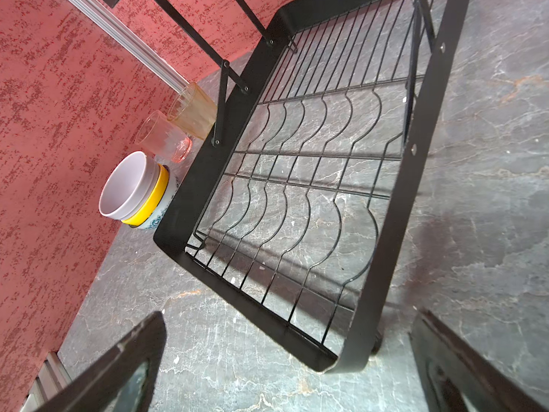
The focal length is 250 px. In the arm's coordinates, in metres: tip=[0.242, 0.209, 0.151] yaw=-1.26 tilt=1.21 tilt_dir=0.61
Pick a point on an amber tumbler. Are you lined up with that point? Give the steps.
Amber tumbler: pixel (194, 111)
Spot straight below the gripper: (401, 354)
Gap right in the image ~ -0.233 m
Gap up in the image ~ 0.347 m
Image right, in the arm's axes = (cos(yaw), sin(yaw)) = (cos(-1.26), sin(-1.26)) = (0.306, -0.952)
Image up, in the arm's axes = (-sin(yaw), cos(yaw)) = (0.952, 0.306)
Move = gap right * image right + gap up * image up = -0.233 * (0.306, -0.952) + 0.347 * (0.952, 0.306) = (0.259, 0.328) m
New position = tip + move = (0.242, 0.209) + (0.259, 0.328) = (0.501, 0.537) m
Length of the move = sqrt(0.259**2 + 0.328**2) = 0.418 m
Lined up (within 0.02 m)? 0.418 >= 0.02, so no
